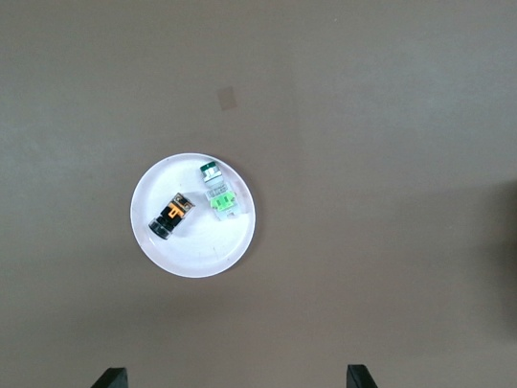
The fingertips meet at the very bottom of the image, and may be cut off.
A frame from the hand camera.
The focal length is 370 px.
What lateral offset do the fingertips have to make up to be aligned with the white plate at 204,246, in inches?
Left 3.2 in.
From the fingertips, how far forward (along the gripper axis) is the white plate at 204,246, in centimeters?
40.9 cm.
